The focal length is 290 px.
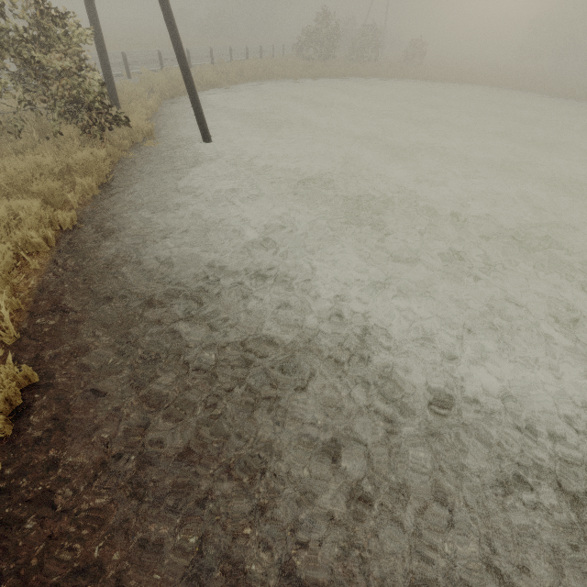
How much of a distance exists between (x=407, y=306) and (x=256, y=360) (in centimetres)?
256

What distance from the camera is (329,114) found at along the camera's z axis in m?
14.2

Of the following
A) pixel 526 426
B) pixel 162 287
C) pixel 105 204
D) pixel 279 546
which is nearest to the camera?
pixel 279 546

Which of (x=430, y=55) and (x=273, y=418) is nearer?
(x=273, y=418)

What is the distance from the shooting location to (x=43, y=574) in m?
2.10

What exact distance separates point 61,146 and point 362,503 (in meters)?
9.31

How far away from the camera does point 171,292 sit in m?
4.33

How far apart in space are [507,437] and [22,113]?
1370 cm

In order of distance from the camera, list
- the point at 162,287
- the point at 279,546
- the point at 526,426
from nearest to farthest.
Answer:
the point at 279,546
the point at 526,426
the point at 162,287

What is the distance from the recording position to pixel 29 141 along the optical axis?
6953 mm

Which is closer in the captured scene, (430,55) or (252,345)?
(252,345)

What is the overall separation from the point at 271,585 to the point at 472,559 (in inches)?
64.6

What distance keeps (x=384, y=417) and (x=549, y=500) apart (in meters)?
1.61

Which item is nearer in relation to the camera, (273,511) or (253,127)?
(273,511)

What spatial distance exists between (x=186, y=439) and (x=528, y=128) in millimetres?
21125

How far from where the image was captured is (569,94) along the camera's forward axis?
2405 cm

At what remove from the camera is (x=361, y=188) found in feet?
26.2

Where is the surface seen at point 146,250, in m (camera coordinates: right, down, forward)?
(-2.51, -0.73, 5.00)

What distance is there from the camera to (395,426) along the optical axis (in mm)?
3170

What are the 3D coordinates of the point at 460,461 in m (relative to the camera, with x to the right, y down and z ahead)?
(1.69, 1.70, 2.96)

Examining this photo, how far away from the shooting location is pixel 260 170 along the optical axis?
8227 millimetres

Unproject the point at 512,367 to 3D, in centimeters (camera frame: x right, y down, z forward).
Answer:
(294, 99, 394)

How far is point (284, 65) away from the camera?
22.0 metres
